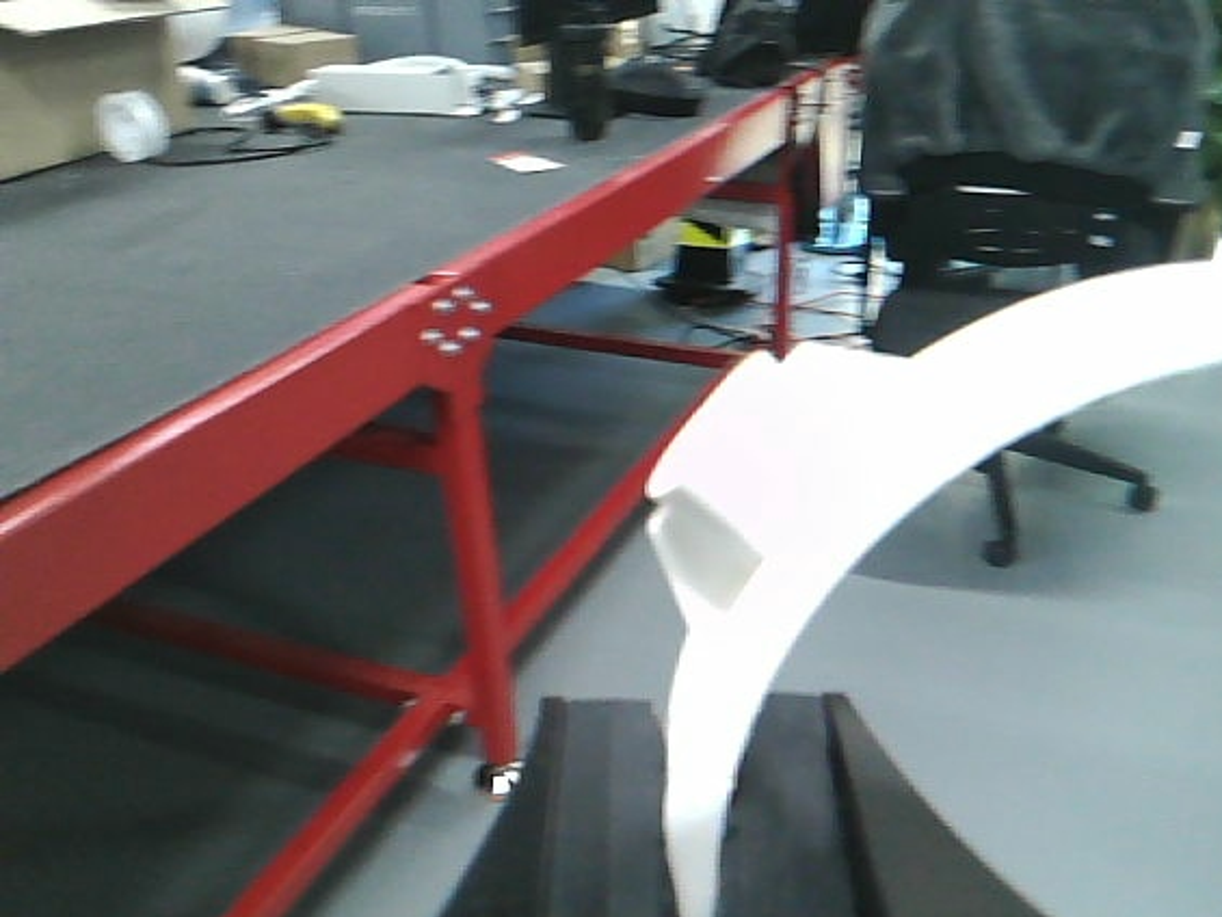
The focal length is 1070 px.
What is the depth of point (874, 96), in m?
2.063
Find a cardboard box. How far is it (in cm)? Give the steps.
Position in the image: (275, 55)
Endpoints: (236, 64), (354, 40)
Size in the image = √((354 − 236)² + (64 − 40)²) = 120 px
Actual size ≈ 24.7 cm
Depth = focal length × actual size ÷ size in the image = 1070 × 24.7 ÷ 120 = 220.2 cm
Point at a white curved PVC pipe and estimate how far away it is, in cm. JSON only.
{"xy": [814, 448], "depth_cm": 10.7}
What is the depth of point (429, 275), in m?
1.195
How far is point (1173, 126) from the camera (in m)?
1.942
